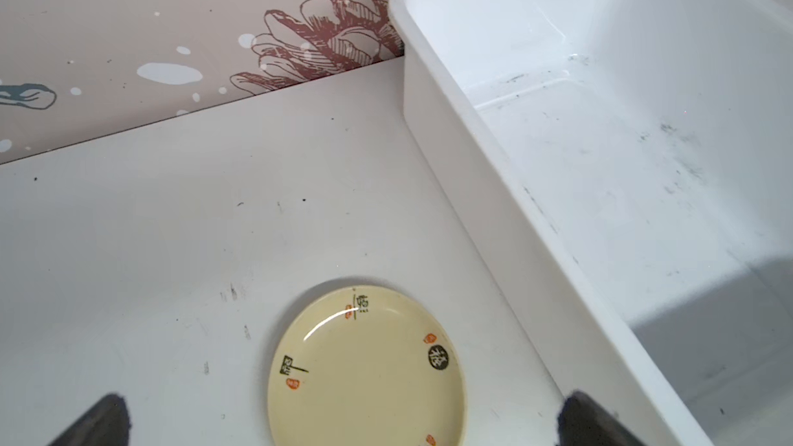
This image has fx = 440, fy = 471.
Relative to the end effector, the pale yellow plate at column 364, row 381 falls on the right.
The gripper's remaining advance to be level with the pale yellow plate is 17.8 centimeters.
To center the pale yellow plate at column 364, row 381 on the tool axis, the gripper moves 2.1 centimeters to the right and 21.5 centimeters down.
